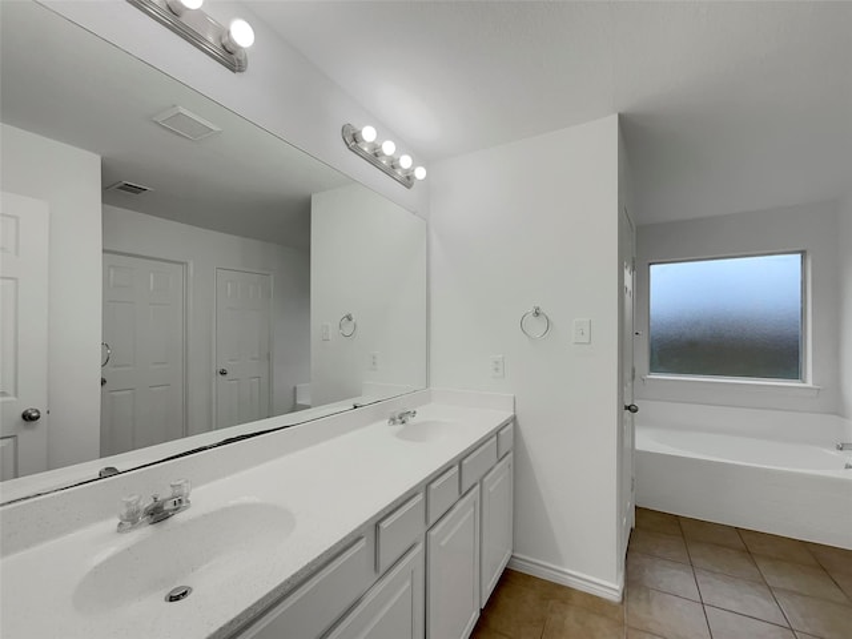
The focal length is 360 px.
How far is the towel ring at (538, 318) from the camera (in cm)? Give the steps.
Endpoints: (534, 306), (534, 339)
True span ≈ 17.4 cm
Span in the image = 339 - 306 = 33 px
Distance = focal length * true span / span in the image = 360 * 17.4 / 33 = 189.8 cm
